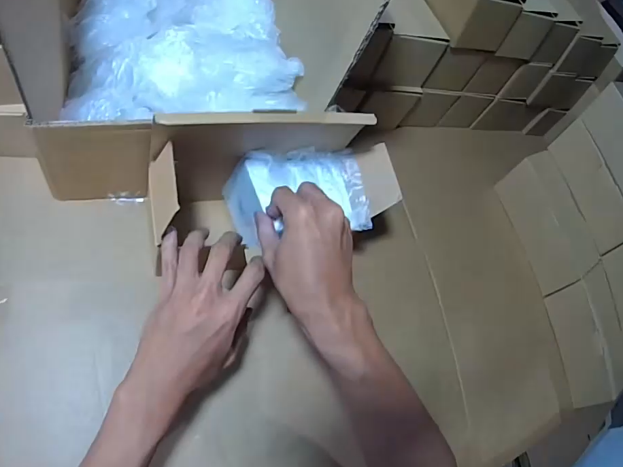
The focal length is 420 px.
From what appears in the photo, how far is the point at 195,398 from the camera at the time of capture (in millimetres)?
410

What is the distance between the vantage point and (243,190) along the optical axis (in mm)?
444

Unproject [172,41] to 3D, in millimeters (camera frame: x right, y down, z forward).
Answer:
(-145, -220, 422)

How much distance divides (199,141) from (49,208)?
0.678ft

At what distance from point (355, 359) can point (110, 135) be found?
29.6 cm

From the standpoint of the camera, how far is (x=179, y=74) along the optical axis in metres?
0.41

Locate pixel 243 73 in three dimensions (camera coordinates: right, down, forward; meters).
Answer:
(-0.068, -0.182, 0.448)

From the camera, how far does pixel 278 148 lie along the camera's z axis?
429 millimetres

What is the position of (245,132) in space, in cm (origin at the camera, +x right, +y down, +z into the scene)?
(-6.2, -9.9, 40.1)

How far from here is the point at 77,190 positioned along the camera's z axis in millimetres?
425

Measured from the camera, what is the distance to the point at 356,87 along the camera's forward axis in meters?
0.56

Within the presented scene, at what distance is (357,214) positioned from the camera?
461mm

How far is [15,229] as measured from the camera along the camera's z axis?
402 mm

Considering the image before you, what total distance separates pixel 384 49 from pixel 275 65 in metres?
0.15

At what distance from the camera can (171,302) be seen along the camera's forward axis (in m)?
0.33

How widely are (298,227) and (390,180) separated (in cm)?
16.4

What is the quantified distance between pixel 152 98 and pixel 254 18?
22.5 centimetres

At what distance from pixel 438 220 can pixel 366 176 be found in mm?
322
